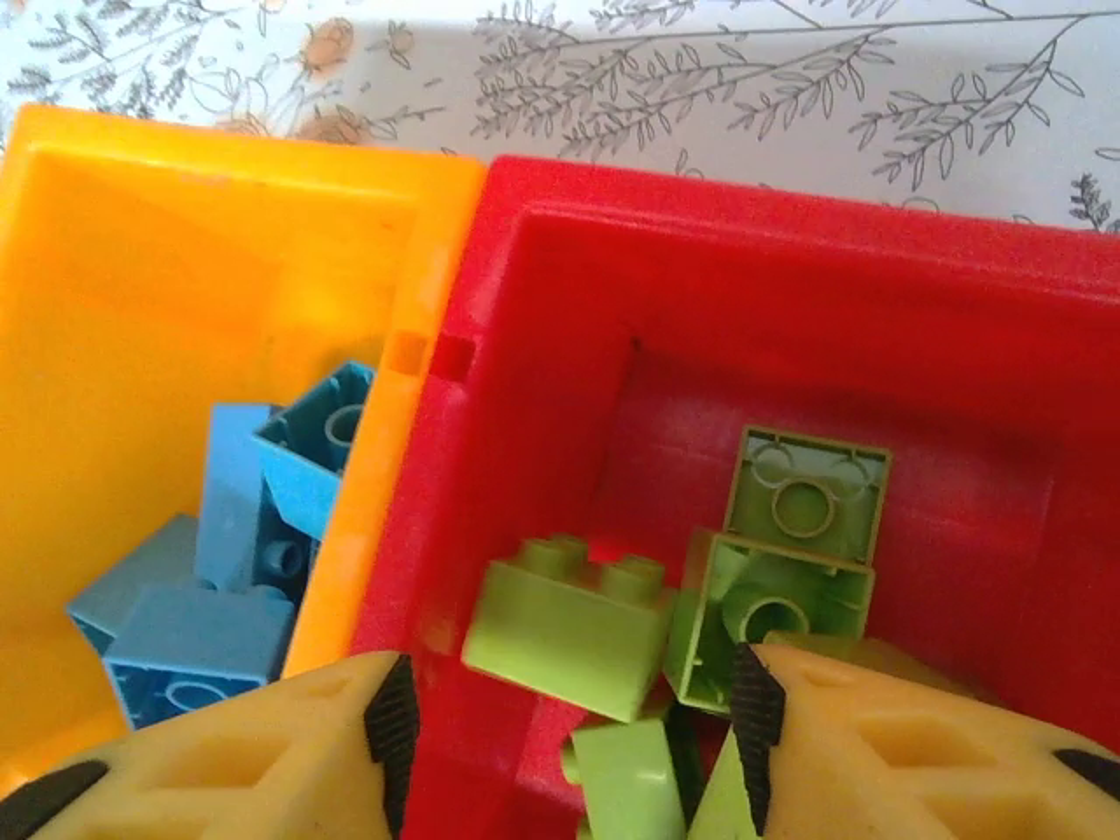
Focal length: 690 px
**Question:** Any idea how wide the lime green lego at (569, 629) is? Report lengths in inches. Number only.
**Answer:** 1.4

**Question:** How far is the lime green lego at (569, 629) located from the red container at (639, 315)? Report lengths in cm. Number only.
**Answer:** 6.7

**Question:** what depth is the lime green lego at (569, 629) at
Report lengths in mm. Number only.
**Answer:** 131

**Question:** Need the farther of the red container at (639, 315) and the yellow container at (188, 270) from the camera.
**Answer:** yellow container

